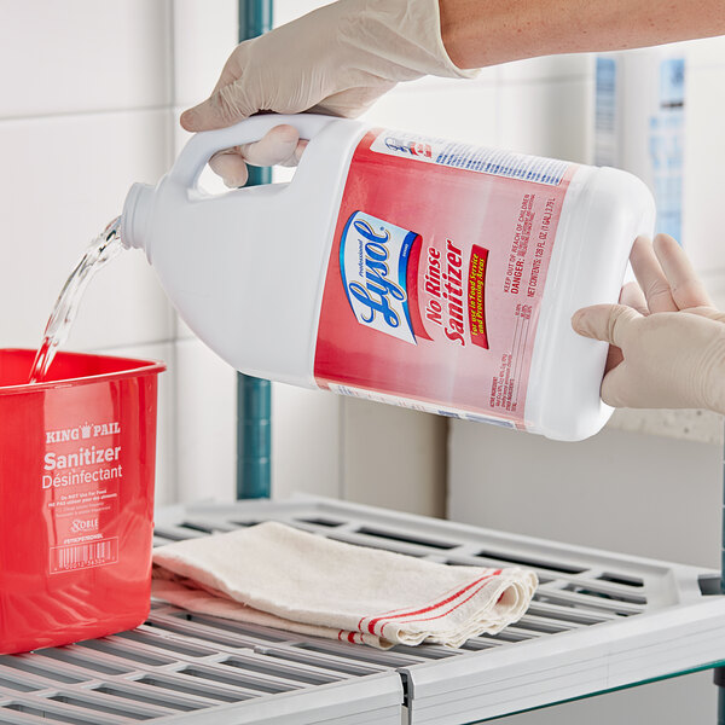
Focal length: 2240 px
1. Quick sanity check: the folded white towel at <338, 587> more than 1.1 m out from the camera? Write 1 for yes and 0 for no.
1
